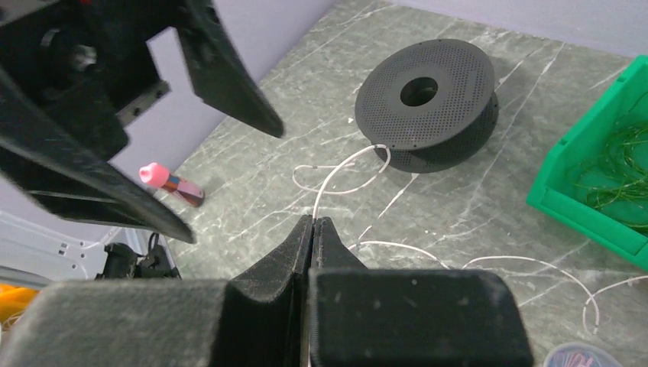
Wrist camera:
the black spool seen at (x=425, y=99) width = 7.2 in.
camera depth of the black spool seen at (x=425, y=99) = 19.7 in.
